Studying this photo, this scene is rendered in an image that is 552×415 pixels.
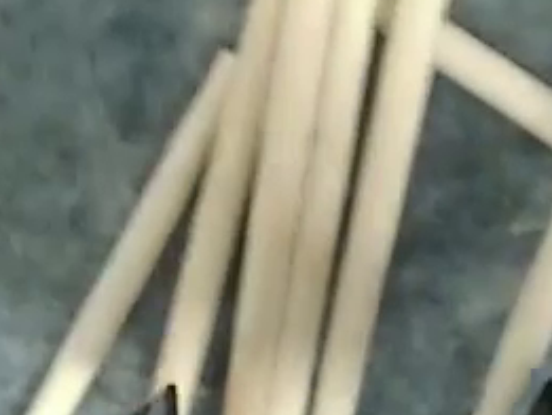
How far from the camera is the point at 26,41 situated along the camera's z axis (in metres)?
0.118

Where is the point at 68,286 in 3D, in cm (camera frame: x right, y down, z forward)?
(-2.8, 1.1, 12.9)

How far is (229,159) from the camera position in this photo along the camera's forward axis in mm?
117

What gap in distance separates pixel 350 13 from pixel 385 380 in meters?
0.050

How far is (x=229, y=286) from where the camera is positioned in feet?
0.414

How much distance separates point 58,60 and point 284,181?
1.25 inches

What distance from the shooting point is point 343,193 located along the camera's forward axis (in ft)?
0.385

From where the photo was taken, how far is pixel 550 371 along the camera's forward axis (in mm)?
126

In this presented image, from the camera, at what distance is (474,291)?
0.124m

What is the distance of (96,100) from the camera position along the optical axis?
12.0 cm

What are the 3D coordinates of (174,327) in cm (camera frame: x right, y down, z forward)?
(-1.4, 1.6, 12.7)

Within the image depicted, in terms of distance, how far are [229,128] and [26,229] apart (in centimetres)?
3.3

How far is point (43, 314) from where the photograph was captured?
131mm

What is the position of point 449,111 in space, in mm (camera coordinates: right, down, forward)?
(20, -11, 115)

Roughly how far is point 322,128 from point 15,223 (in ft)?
0.144

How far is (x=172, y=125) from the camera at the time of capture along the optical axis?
0.394ft

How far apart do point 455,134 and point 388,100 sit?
1.0 cm
